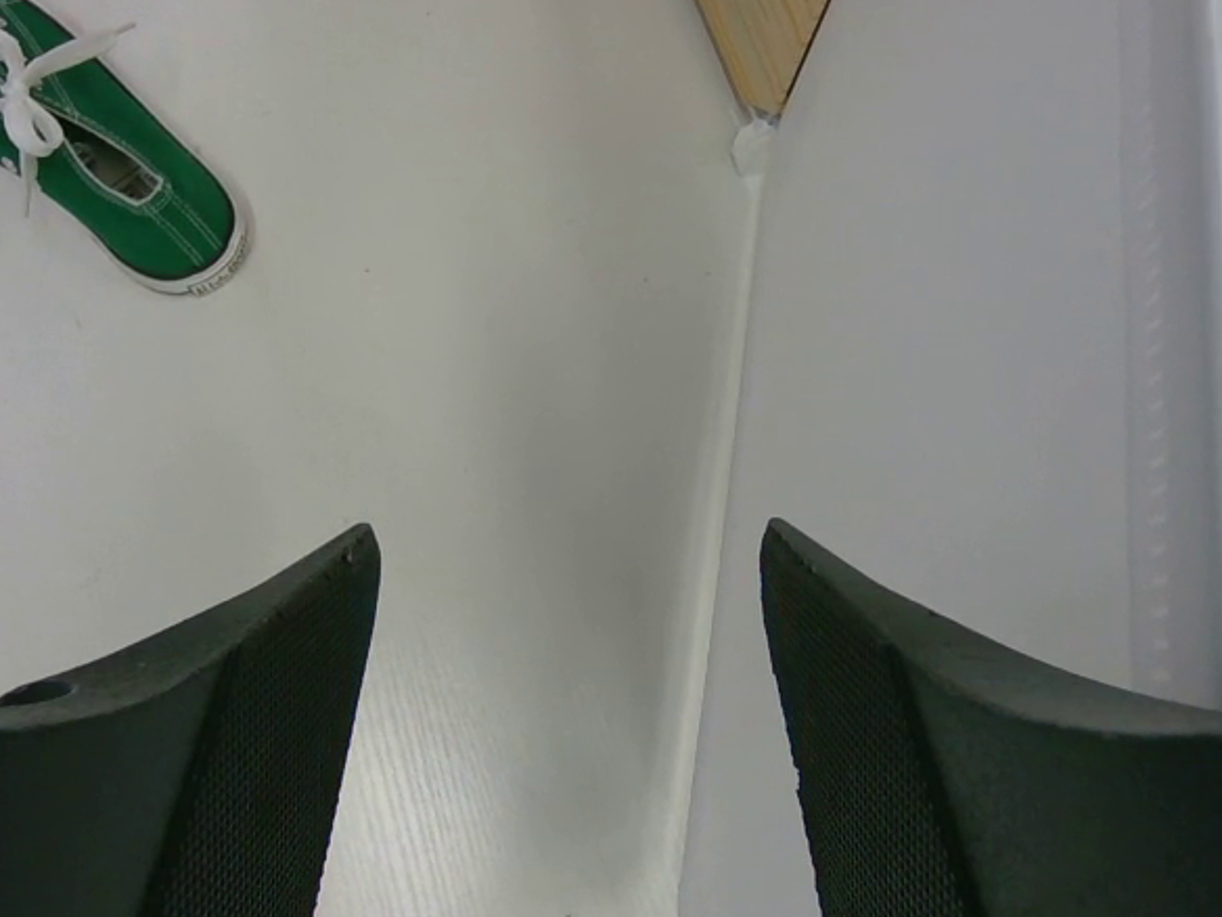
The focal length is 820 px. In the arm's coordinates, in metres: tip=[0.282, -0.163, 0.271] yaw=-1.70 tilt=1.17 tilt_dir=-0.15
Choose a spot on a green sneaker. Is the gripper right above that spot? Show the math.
Green sneaker: at (1, 82)
Spot straight below the gripper: (548, 628)
Gap right in the image ≈ -0.252 m
Gap up in the image ≈ 0.239 m
Image right, in the arm's axes = (cos(yaw), sin(yaw)) = (cos(-1.70), sin(-1.70)) = (-0.129, -0.992)
Image up, in the arm's axes = (-sin(yaw), cos(yaw)) = (0.992, -0.129)
Move = gap right × image right + gap up × image up = -0.252 × (-0.129, -0.992) + 0.239 × (0.992, -0.129) = (0.270, 0.219) m
Target = tip + move = (0.282, -0.163) + (0.270, 0.219) = (0.552, 0.056) m
Distance to move = √(0.270² + 0.219²) = 0.348 m
Lined up (within 0.02 m)? 0.348 ≥ 0.02, so no
